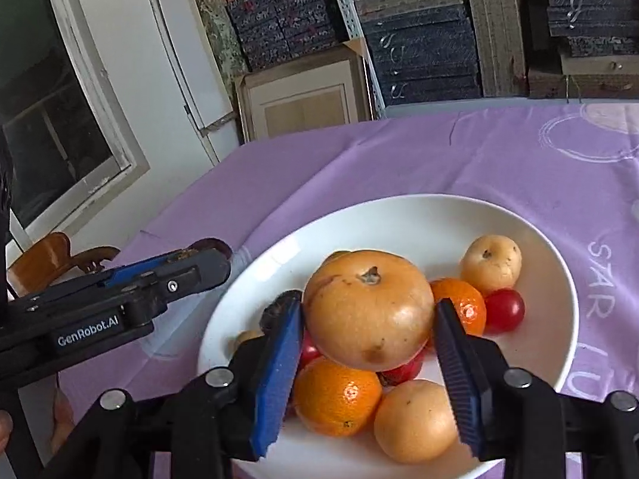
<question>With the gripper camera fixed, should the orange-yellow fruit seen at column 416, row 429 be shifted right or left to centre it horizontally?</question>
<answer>Left.</answer>
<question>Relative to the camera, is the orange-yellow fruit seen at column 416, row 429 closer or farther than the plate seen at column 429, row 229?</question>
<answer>Closer.</answer>
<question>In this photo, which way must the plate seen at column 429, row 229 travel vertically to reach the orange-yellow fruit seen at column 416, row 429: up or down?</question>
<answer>Down.</answer>
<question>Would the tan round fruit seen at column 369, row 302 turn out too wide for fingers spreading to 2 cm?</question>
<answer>Yes.</answer>
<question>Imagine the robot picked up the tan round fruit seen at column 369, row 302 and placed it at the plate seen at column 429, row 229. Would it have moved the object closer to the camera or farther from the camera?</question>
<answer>Farther.</answer>
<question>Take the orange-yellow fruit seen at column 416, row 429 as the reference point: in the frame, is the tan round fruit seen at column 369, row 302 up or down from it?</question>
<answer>Up.</answer>
